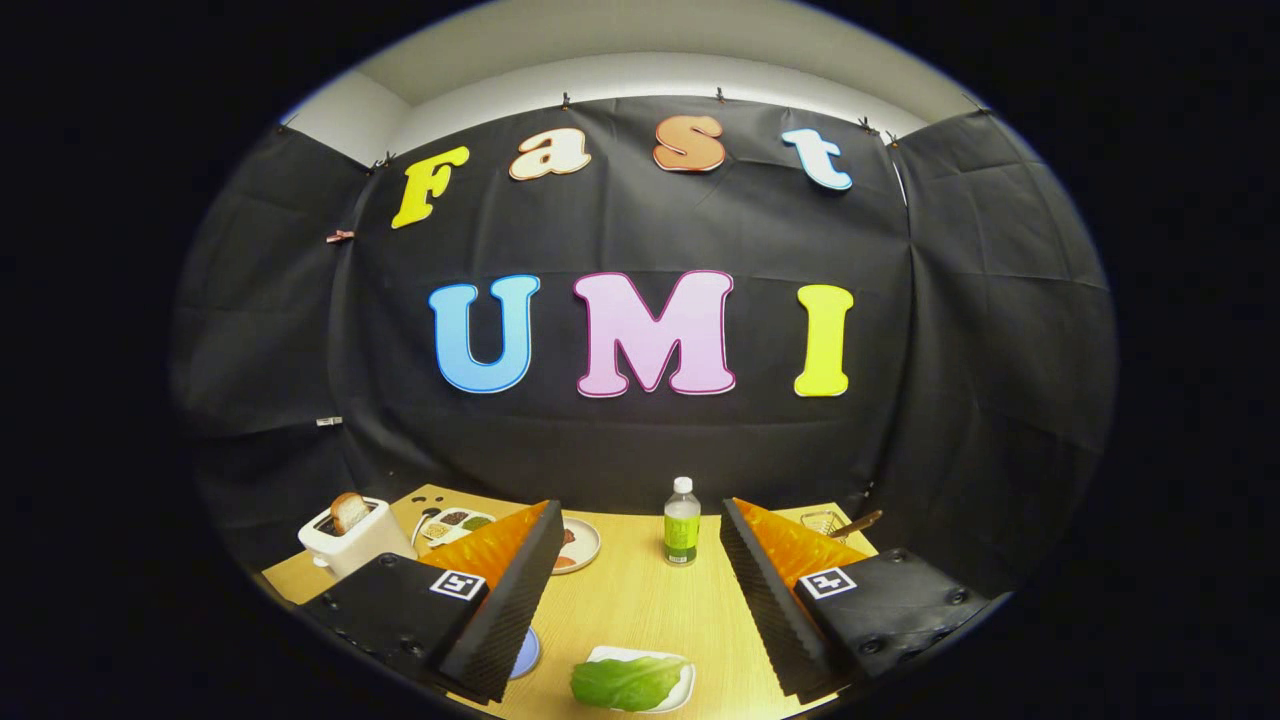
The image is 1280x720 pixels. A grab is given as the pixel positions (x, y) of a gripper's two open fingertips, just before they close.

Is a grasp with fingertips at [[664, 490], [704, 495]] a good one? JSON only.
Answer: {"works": true}

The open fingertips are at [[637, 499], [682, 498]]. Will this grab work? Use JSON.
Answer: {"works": false, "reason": "finger_hits_object"}

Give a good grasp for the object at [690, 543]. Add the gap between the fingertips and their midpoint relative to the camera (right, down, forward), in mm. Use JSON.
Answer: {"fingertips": [[661, 493], [702, 498]], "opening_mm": 70, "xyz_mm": [50, 224, 488]}

